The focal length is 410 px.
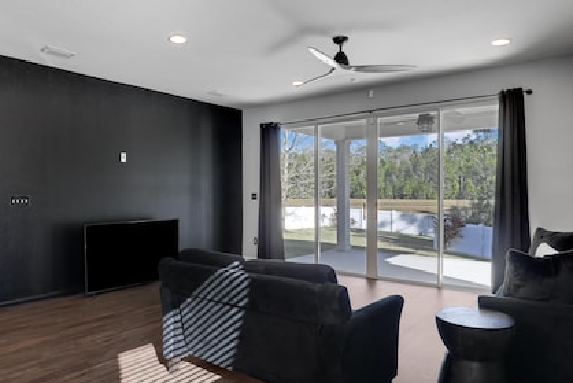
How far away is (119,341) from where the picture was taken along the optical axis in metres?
3.45

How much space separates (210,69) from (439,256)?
385 centimetres

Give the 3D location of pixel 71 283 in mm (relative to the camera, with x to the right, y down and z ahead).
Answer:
(-2670, 1139, 4900)

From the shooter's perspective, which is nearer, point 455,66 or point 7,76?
point 7,76

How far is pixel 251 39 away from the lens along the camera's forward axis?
3995mm

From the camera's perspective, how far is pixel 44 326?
148 inches

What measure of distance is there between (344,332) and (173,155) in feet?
16.2

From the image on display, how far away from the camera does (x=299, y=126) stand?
277 inches

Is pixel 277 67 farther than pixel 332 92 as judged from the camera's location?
No

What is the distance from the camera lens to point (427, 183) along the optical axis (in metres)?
5.81

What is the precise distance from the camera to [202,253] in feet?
9.69

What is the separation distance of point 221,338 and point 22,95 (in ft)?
12.3

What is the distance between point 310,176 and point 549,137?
10.7 ft

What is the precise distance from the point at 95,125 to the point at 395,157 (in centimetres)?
415

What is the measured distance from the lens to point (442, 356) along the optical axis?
3.35m

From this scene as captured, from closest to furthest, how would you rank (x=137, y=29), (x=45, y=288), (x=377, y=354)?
(x=377, y=354), (x=137, y=29), (x=45, y=288)

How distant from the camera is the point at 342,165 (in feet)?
21.8

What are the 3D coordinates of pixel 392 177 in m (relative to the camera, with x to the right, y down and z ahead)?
(1.48, -0.20, 6.06)

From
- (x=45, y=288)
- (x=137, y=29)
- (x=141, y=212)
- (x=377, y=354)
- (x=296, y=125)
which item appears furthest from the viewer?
(x=296, y=125)

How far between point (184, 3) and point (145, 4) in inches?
12.2

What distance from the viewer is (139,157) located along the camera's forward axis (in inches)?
230

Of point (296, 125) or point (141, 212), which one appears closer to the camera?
point (141, 212)

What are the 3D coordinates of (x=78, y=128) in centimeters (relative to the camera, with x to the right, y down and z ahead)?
(-266, -81, 504)
